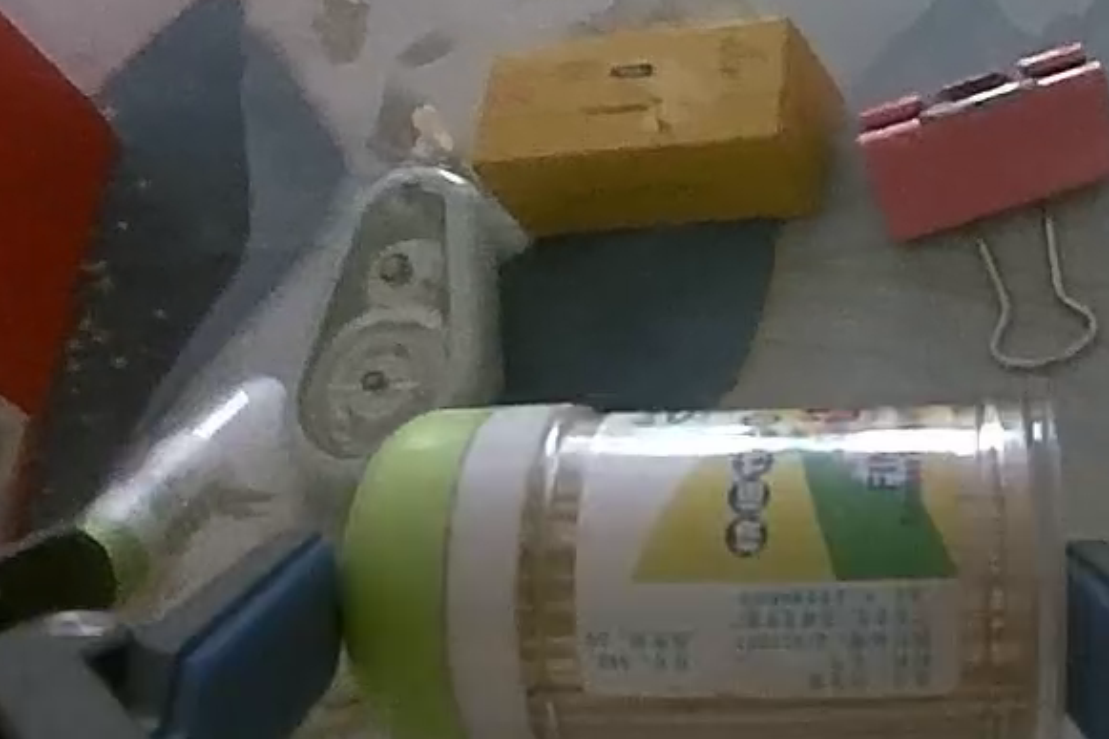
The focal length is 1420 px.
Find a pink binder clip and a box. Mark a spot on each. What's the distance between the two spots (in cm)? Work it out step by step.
Pink binder clip: pixel (968, 153), depth ≈ 27.5 cm
Box: pixel (649, 126), depth ≈ 28.9 cm
Gap in the image plane ≈ 6.3 cm
Depth gap = 28.9 - 27.5 = 1.4 cm
Straight-line distance = √(gap in the image plane² + depth gap²) = √(6.3² + 1.4²) = 6.5 cm
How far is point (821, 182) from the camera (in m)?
0.300
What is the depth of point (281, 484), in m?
0.285
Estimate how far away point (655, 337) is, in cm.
30.0
